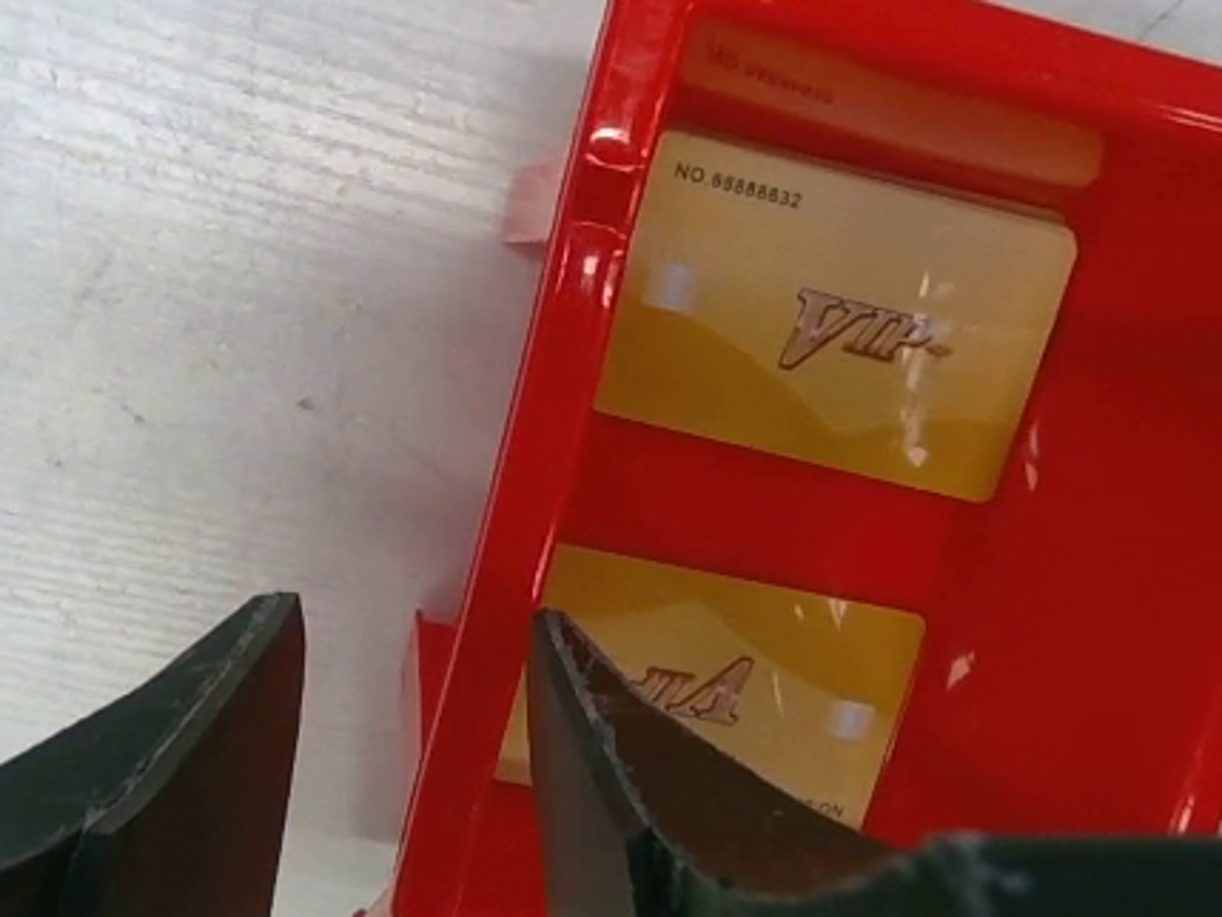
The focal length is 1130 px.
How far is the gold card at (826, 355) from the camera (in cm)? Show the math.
True span ≈ 5.4 cm
Edge pixels: (803, 457), (869, 177)
Apparent span = √((869 − 803)² + (457 − 177)²) = 288 px
Distance from the camera = focal length × true span / apparent span = 1130 × 5.4 / 288 = 21.2 cm
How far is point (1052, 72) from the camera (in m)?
0.140
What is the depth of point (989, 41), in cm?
13.8
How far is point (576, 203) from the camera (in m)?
0.140
